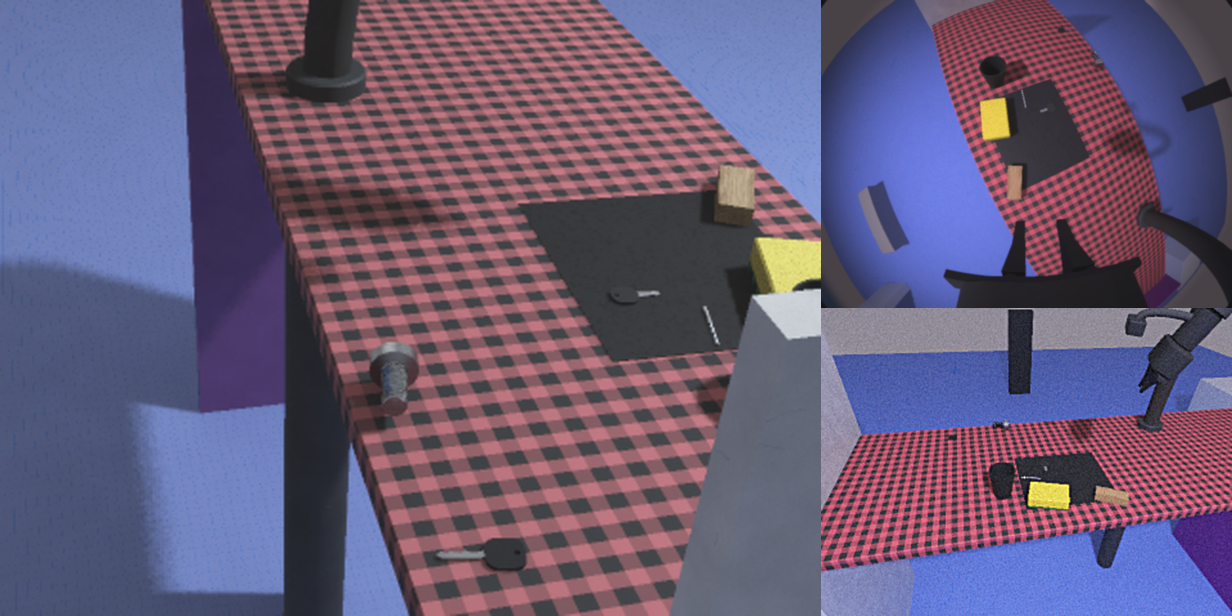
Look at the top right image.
measured fingertip distance to the cup: 16.2 inches
measured fingertip distance to the sponge at column 995, row 119: 12.2 inches
measured fingertip distance to the block at column 1014, row 182: 10.8 inches
